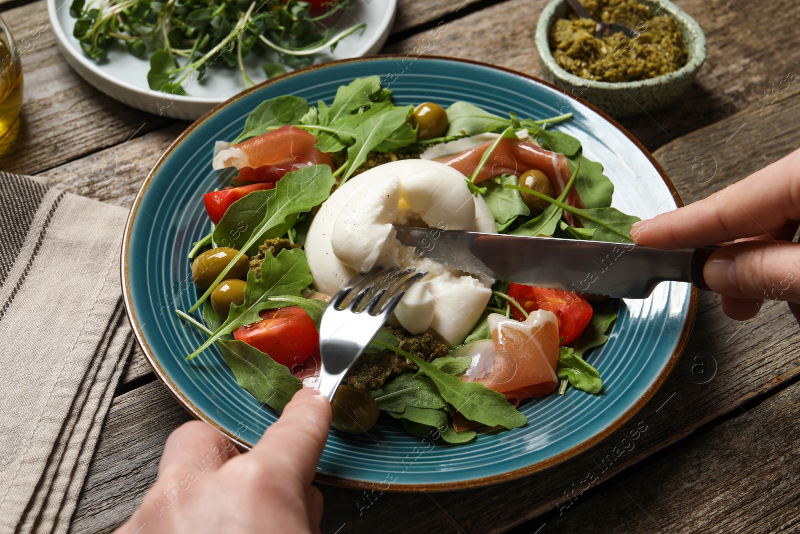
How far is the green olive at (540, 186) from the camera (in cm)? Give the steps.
Edges: (525, 171), (546, 207)
Real size ~ 2.0 cm
Size in pixels = sqrt((546 - 525)**2 + (207 - 171)**2) = 42 px
Focal length ~ 1380 px
Distance = focal length * real size / size in pixels = 1380 * 2.0 / 42 = 65.7 cm
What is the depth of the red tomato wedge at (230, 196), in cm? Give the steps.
Edges: (212, 222), (274, 183)
Real size ~ 3.5 cm
Size in pixels = sqrt((274 - 212)**2 + (222 - 183)**2) = 73 px
Distance = focal length * real size / size in pixels = 1380 * 3.5 / 73 = 66.2 cm
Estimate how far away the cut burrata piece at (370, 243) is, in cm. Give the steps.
Edges: (308, 232), (495, 232)
Real size ~ 8.6 cm
Size in pixels = 495 - 308 = 187 px
Distance = focal length * real size / size in pixels = 1380 * 8.6 / 187 = 63.5 cm
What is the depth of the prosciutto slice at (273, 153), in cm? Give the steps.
Edges: (213, 167), (316, 142)
Real size ~ 5.1 cm
Size in pixels = sqrt((316 - 213)**2 + (167 - 142)**2) = 106 px
Distance = focal length * real size / size in pixels = 1380 * 5.1 / 106 = 66.4 cm
